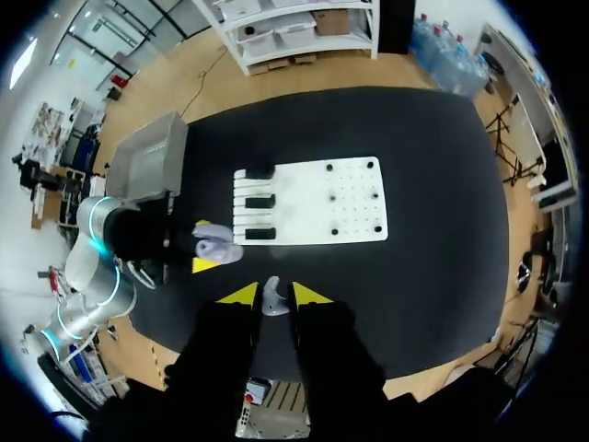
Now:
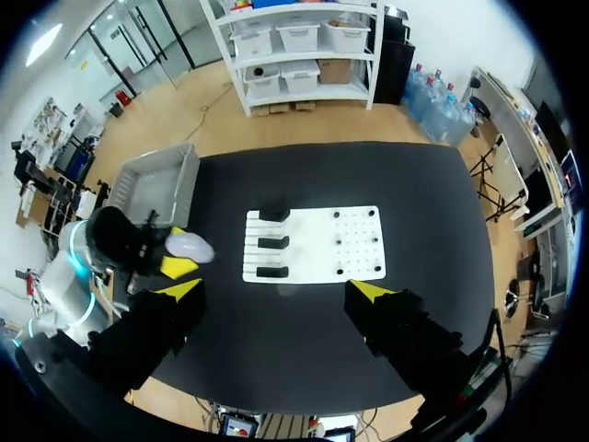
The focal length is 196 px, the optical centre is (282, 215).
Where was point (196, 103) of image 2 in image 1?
[192, 70]
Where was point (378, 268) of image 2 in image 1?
[379, 228]
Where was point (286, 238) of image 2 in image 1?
[273, 196]
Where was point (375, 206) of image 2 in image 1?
[375, 157]
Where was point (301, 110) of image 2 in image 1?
[301, 64]
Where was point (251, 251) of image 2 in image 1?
[240, 213]
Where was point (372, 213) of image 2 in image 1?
[371, 164]
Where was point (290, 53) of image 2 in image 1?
[280, 8]
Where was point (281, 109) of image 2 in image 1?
[280, 64]
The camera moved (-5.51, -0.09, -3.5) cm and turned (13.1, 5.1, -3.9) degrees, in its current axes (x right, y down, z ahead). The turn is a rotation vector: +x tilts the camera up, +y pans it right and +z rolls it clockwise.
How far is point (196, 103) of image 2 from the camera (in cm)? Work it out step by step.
In image 1: (192, 70)
Lens distortion: too large to triangulate
Depth by eye ≈ 198.1 cm
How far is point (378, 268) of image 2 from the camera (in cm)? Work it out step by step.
In image 1: (379, 228)
Lens distortion: too large to triangulate
Depth by eye ≈ 35.1 cm
